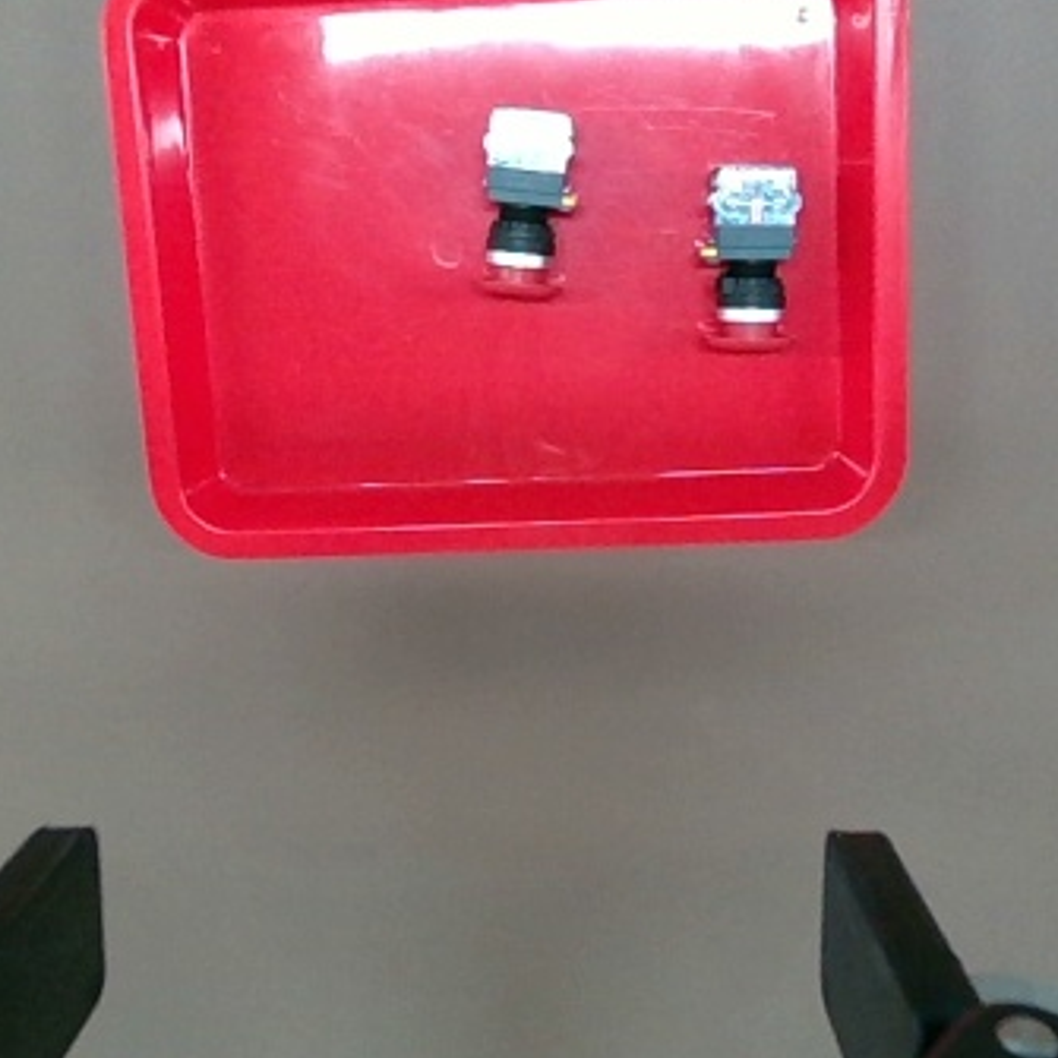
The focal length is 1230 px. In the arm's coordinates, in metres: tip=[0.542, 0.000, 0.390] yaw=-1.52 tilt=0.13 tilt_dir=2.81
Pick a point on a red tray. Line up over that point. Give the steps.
Red tray: at (339, 396)
Going straight down, the gripper lands at: (563, 350)
Offset right in the image ≈ -0.103 m
Offset up in the image ≈ -0.021 m
Image right, in the arm's axes = (cos(yaw), sin(yaw)) = (cos(-1.52), sin(-1.52)) = (0.051, -0.999)
Image up, in the arm's axes = (-sin(yaw), cos(yaw)) = (0.999, 0.051)
Move = offset right * image right + offset up * image up = -0.103 * (0.051, -0.999) + (-0.021) * (0.999, 0.051) = (-0.026, 0.102) m
Target = tip + move = (0.542, 0.000) + (-0.026, 0.102) = (0.516, 0.102) m
Distance to move = sqrt((-0.026)^2 + 0.102^2) = 0.105 m
Lined up before the move (within 0.02 m)? 0.105 >= 0.02, so no
